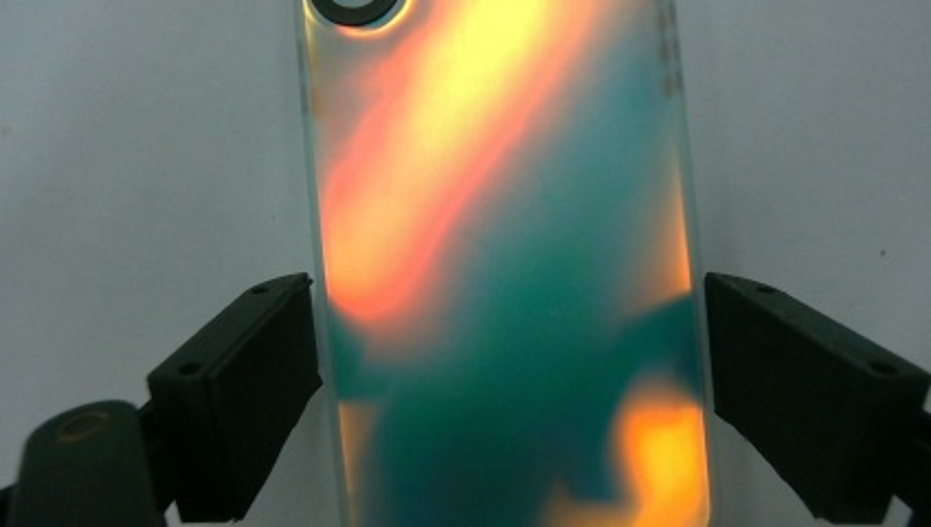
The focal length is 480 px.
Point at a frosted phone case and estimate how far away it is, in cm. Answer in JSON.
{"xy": [499, 183], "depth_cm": 8.4}
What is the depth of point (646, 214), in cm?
8.5
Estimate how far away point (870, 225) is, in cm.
10.1
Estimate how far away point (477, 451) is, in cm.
8.4
